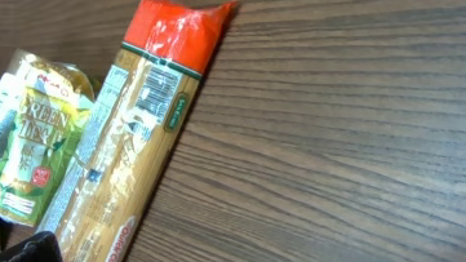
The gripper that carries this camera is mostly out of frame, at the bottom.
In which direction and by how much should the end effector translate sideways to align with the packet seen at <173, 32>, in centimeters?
7.3cm left
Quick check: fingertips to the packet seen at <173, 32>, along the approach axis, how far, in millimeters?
251mm
